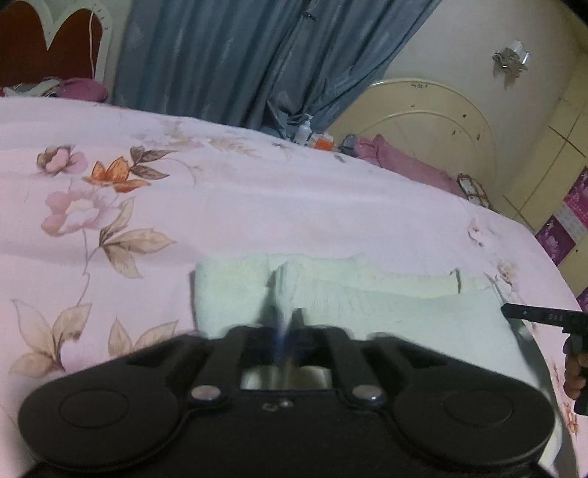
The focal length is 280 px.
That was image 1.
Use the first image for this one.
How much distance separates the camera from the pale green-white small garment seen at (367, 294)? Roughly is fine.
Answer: 197mm
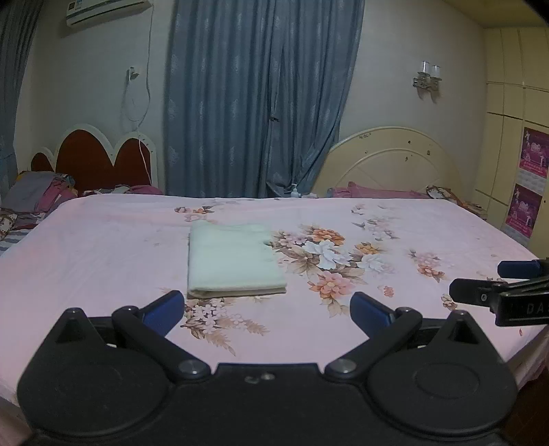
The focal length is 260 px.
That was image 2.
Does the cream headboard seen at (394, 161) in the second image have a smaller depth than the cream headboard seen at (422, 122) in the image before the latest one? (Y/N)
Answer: N
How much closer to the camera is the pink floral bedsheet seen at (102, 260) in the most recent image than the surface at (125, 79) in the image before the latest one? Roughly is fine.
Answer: 447mm
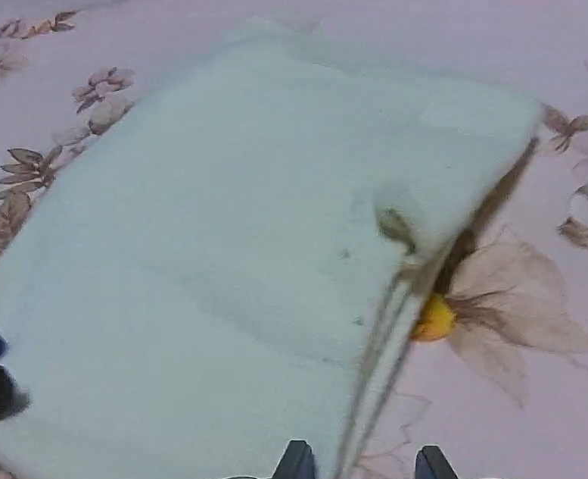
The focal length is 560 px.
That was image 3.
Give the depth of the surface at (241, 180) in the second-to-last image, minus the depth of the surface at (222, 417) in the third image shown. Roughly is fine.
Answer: 1779mm
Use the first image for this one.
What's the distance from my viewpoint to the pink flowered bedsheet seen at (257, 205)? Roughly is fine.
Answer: 229mm
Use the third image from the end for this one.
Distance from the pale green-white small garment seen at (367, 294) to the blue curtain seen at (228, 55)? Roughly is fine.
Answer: 1281mm
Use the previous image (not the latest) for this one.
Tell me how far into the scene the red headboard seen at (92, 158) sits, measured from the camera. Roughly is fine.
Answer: 1664mm
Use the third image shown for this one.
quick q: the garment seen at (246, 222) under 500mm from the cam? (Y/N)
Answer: Y
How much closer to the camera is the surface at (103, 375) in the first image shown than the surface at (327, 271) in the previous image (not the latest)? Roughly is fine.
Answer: 488mm
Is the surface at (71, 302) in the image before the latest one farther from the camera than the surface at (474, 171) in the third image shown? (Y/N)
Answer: Y
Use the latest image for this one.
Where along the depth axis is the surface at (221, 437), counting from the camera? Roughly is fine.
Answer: 146mm
